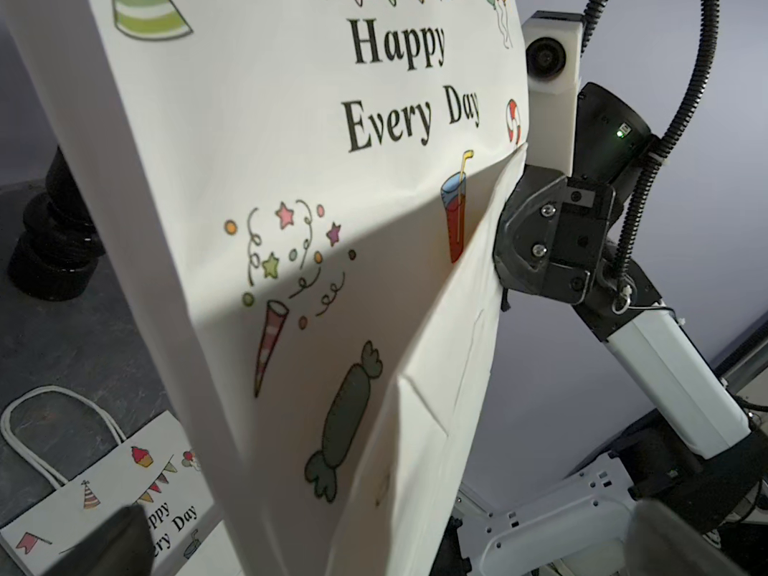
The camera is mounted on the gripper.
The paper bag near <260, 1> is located 11.5 centimetres from the end effector's fingertips.
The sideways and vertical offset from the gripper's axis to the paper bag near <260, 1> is 2.9 centimetres to the left and 8.7 centimetres up.
